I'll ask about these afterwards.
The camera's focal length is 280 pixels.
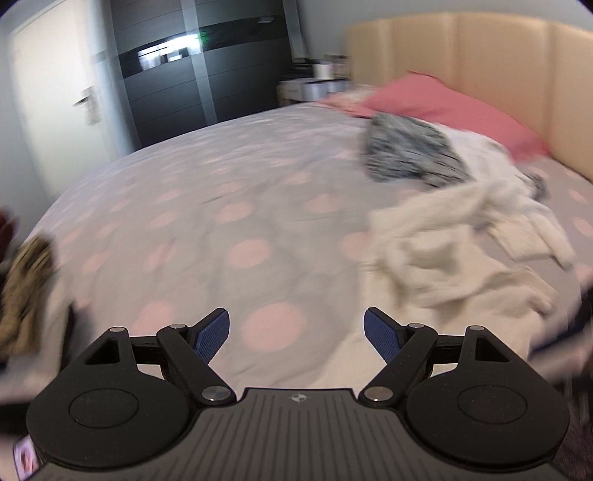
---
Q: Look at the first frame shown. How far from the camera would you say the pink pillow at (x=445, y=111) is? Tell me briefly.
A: About 770 mm from the camera.
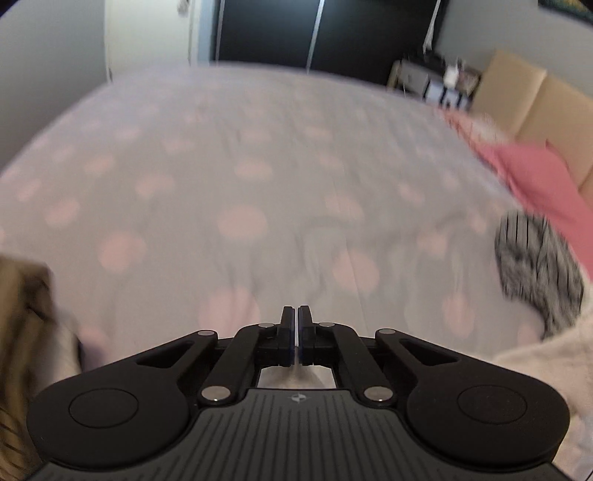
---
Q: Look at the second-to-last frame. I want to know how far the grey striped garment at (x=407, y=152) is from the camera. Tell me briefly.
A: Roughly 564 mm from the viewpoint.
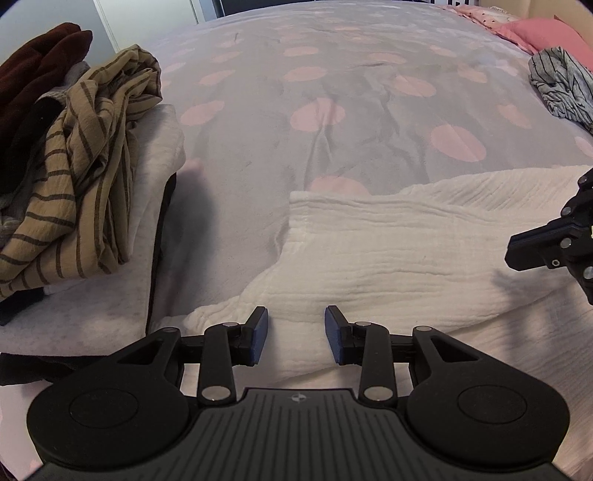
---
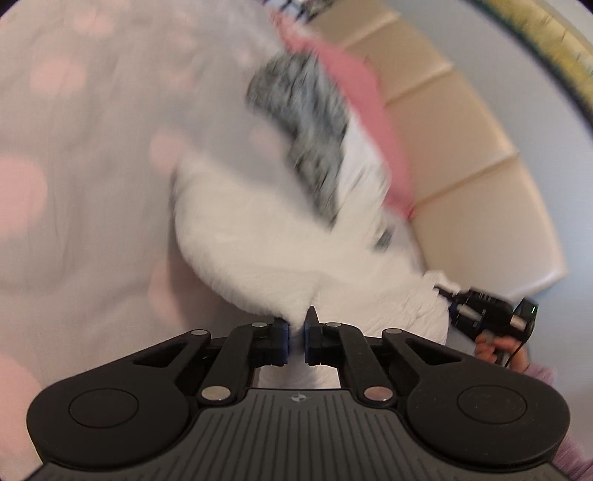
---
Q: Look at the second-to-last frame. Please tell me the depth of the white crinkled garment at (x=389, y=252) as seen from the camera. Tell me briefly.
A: Roughly 197 mm from the viewpoint.
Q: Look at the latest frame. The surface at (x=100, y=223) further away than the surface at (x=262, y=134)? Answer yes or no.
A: No
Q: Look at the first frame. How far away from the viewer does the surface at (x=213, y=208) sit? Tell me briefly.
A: The depth is 590 mm.
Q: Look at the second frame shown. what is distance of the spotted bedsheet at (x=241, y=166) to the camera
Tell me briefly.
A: That's 518 mm.
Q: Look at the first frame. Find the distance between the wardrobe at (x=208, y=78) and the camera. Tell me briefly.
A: 2045 mm, roughly.
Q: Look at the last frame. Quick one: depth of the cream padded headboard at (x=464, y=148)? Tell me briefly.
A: It's roughly 867 mm from the lens.
